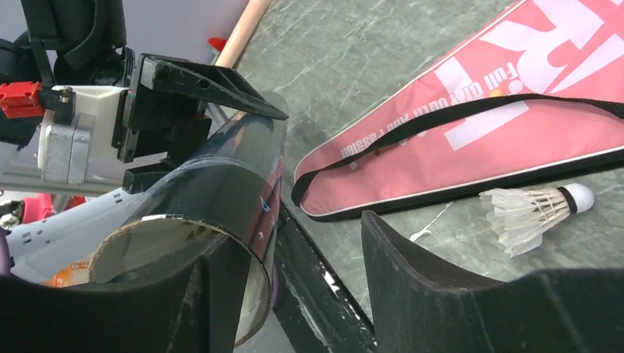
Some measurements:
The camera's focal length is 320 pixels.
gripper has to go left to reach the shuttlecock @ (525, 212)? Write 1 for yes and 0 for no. 0
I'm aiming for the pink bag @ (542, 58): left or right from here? right
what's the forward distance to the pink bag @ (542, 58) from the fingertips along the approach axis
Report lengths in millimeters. 216
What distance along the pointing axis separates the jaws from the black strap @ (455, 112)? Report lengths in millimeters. 204
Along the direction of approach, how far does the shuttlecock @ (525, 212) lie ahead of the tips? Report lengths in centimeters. 7.4
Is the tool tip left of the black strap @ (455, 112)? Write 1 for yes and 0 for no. 1
